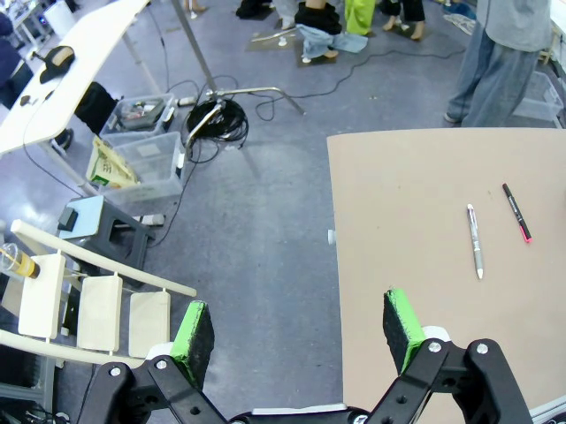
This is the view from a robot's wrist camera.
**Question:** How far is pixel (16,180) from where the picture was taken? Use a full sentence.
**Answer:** In camera coordinates, pixel (16,180) has a depth of 2.298 meters.

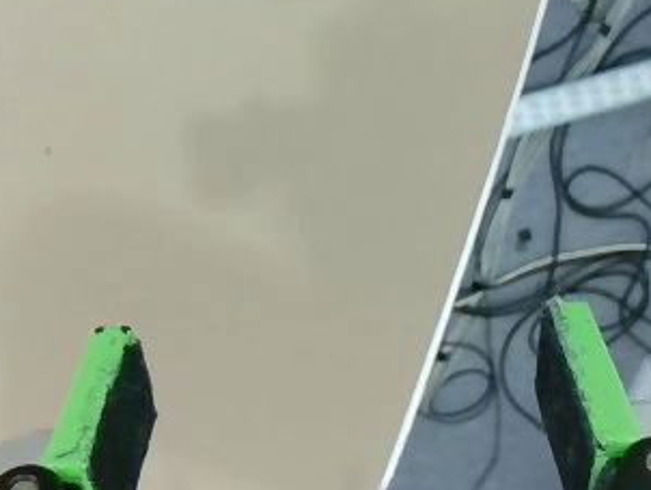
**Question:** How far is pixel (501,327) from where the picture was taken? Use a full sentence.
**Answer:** In camera coordinates, pixel (501,327) has a depth of 1.436 meters.

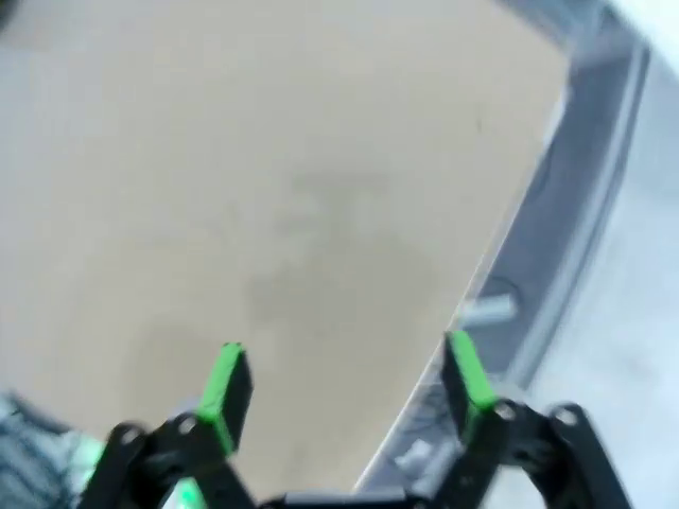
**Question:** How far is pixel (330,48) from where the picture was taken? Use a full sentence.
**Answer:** In camera coordinates, pixel (330,48) has a depth of 0.293 meters.

